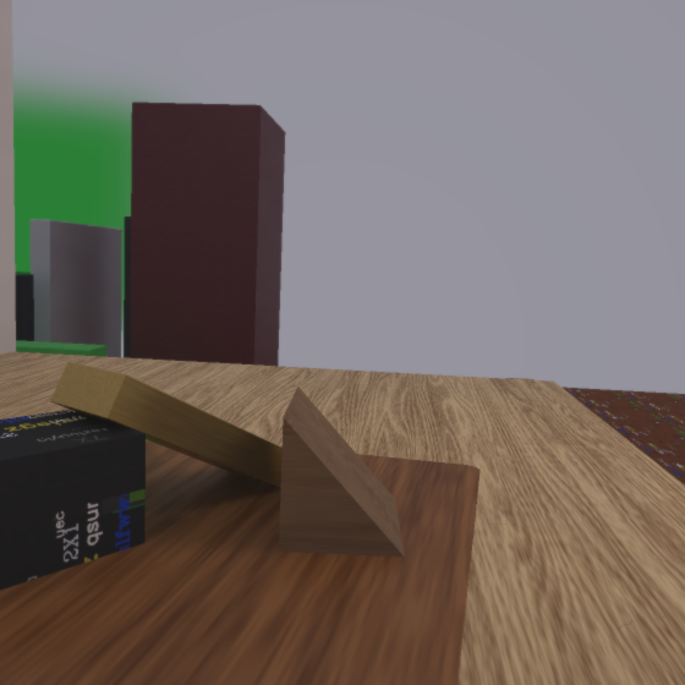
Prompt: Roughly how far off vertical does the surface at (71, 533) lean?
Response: Roughly 0°

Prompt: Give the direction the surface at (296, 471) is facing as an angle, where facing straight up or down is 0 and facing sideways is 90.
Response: Roughly 90°

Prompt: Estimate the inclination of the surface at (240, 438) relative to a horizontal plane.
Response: Roughly 90°

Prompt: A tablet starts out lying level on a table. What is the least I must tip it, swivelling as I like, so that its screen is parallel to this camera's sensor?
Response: Roughly 84°

